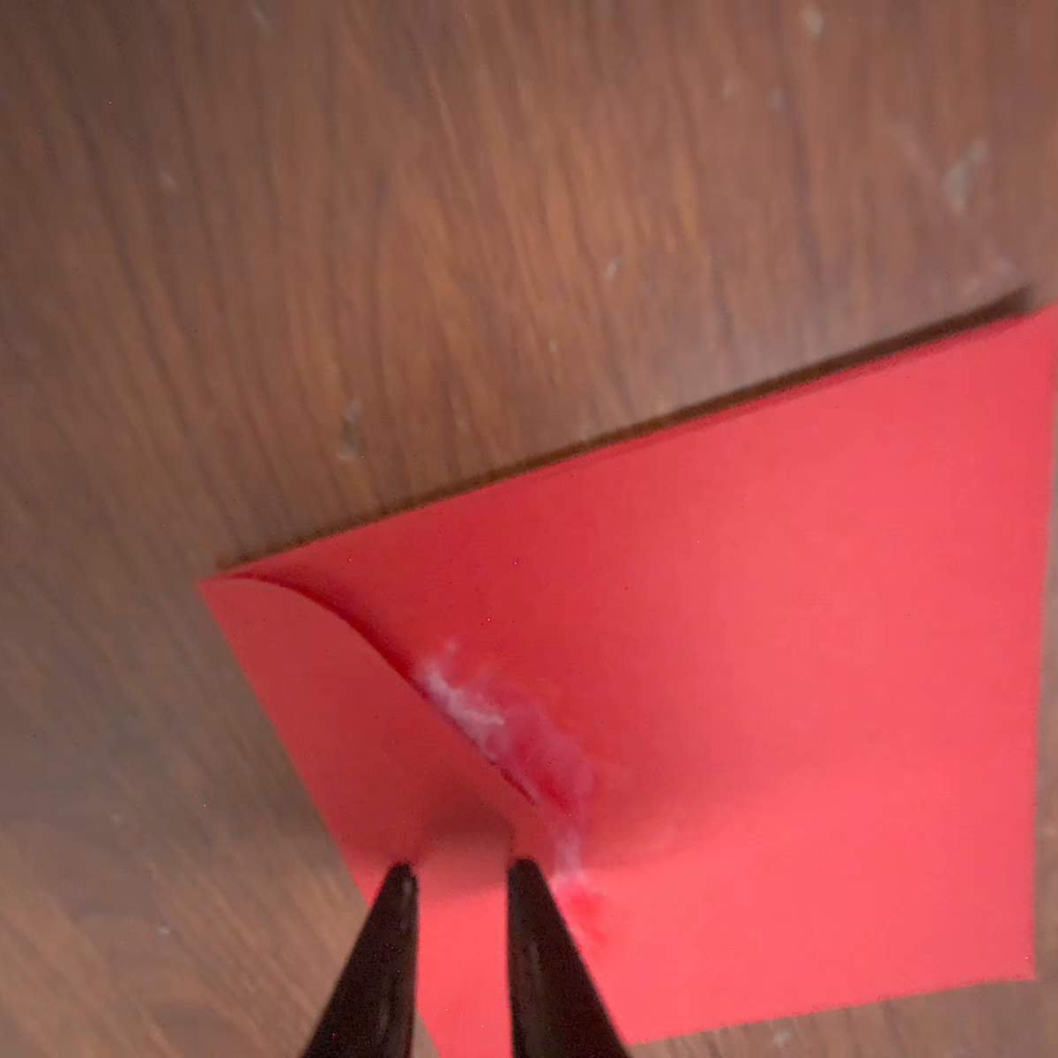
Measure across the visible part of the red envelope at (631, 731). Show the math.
Physical span: about 11.1 cm
Edges: (313, 801), (1040, 643)
Apparent span = sqrt((1040 - 313)^2 + (801 - 643)^2) = 744 px
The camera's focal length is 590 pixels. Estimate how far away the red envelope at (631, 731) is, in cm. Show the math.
Distance = focal length * physical span / apparent span = 590 * 11.1 / 744 = 8.8 cm
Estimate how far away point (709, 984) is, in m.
0.112
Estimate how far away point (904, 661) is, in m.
0.087
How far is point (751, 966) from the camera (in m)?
0.110
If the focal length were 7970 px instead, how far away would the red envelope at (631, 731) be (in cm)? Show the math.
Distance = focal length * physical span / apparent span = 7970 * 11.1 / 744 = 118.9 cm
